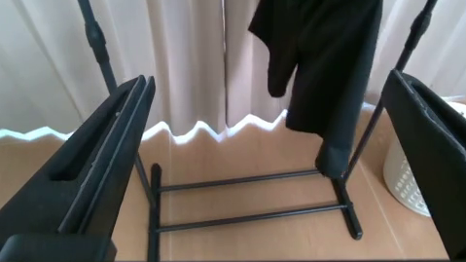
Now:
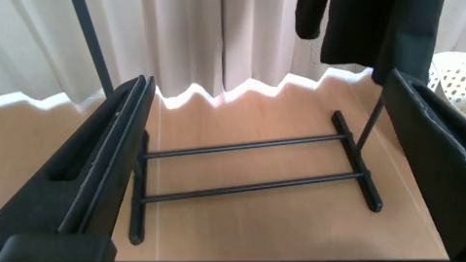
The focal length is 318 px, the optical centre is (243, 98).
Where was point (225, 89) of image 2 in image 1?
[227, 125]
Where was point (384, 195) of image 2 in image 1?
[364, 224]
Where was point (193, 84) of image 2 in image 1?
[199, 121]
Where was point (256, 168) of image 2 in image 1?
[254, 199]
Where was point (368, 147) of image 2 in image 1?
[352, 180]
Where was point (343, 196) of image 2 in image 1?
[329, 225]
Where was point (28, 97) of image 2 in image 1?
[54, 131]
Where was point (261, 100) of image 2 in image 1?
[259, 135]
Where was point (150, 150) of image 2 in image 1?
[162, 183]
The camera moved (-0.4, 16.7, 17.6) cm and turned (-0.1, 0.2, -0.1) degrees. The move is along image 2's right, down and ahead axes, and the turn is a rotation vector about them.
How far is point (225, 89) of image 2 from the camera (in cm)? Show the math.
Match in image 1: (227, 125)
Lens distortion: small
With the camera's turn undone = (227, 125) rotated by (0.1, -0.2, 0.1) degrees = (226, 124)
Shift in y = 124 − 89 = 35 px
Pixels from centre = 124 − 98 = 26 px
Depth = (focal length × move down − pixels from centre × move ahead) ÷ shift = (318 × 16.7 − 26 × 17.6) ÷ 35 = (5310.6 − 457.6) ÷ 35 = 4853 ÷ 35 = 138.7 cm
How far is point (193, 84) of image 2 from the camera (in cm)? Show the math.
Match in image 1: (199, 121)
Lens distortion: small
With the camera's turn undone = (199, 121) rotated by (0.1, -0.2, 0.1) degrees = (198, 120)
Shift in y = 120 − 84 = 36 px
Pixels from centre = 120 − 98 = 22 px
Depth = (focal length × move down − pixels from centre × move ahead) ÷ shift = (318 × 16.7 − 22 × 17.6) ÷ 36 = (5310.6 − 387.2) ÷ 36 = 4923.4 ÷ 36 = 136.8 cm
